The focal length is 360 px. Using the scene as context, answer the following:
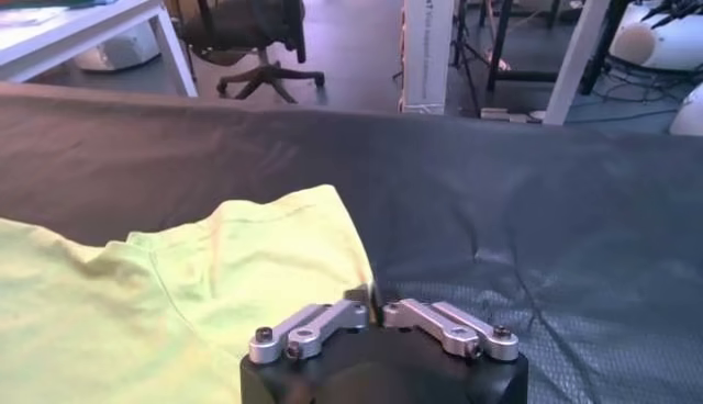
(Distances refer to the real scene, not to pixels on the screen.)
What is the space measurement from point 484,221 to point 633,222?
0.107m

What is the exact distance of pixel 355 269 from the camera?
0.242 metres

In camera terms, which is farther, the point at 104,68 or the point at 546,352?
the point at 104,68

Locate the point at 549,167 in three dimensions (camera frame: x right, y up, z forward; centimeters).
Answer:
(16.9, 3.5, 30.9)

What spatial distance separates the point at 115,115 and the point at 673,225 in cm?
54.3

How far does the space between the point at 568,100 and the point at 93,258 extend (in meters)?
1.349

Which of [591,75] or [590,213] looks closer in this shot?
[590,213]

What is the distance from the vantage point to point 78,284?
9.82 inches

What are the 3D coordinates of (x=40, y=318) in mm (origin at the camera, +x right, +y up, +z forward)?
(-204, -72, 233)

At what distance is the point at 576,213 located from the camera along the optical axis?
27.0 cm

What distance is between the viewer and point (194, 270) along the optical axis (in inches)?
9.78

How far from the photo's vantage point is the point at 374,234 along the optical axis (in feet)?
0.878

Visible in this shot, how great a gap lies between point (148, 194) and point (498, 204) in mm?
293

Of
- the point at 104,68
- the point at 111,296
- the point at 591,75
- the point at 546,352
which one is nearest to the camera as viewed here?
the point at 546,352

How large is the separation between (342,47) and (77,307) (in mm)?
2661

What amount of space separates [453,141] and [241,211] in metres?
0.202

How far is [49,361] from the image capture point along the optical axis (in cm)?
21.3

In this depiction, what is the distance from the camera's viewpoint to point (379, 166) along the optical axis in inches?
12.64

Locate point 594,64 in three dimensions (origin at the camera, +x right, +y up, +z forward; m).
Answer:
(1.238, 0.737, 1.834)

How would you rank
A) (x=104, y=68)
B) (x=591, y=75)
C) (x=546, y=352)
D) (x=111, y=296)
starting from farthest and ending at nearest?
1. (x=104, y=68)
2. (x=591, y=75)
3. (x=111, y=296)
4. (x=546, y=352)

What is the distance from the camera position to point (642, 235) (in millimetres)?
253

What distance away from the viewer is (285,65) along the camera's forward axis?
7.675 ft

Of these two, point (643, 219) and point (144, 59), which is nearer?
point (643, 219)
